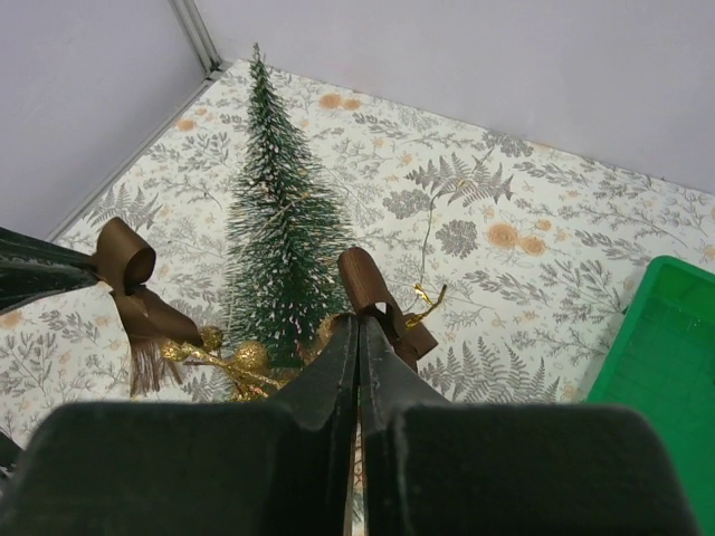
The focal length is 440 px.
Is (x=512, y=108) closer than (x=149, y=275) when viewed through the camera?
No

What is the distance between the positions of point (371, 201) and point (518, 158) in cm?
23.1

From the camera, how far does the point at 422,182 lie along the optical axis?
648mm

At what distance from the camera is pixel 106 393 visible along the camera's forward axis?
21.20 inches

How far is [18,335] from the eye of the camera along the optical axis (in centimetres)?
59.4

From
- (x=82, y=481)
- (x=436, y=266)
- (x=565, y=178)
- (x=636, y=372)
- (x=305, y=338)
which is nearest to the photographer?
(x=82, y=481)

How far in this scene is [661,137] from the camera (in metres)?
0.558

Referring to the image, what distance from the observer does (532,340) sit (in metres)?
0.514

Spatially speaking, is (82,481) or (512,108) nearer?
(82,481)

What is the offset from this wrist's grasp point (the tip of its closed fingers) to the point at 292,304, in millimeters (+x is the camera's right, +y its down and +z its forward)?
(-33, -4, 71)

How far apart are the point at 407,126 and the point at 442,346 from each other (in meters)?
0.376

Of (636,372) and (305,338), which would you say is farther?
(636,372)

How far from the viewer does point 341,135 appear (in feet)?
2.345

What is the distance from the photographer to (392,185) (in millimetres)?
651

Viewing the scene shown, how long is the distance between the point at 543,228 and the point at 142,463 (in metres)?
0.618

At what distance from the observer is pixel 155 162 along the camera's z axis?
733mm

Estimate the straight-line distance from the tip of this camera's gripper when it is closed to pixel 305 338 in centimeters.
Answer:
7.9

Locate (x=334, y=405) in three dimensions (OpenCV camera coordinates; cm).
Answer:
(-0.5, 2.3, 7.6)

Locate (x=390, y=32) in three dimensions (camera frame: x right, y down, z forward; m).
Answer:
(0.042, -0.350, 0.634)

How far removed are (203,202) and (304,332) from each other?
1.708ft

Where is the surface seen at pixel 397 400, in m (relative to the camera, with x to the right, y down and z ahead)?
(0.006, 0.023, 0.079)

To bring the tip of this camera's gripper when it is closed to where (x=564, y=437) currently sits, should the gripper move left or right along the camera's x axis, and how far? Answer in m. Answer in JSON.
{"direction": "right", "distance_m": 0.017}

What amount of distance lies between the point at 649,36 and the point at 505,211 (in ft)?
0.812

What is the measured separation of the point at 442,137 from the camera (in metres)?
0.688

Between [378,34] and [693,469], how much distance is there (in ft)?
2.177

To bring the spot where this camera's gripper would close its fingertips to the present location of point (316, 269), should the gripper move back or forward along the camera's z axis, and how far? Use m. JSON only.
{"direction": "forward", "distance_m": 0.069}

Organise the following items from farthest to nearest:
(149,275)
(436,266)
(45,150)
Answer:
1. (45,150)
2. (436,266)
3. (149,275)
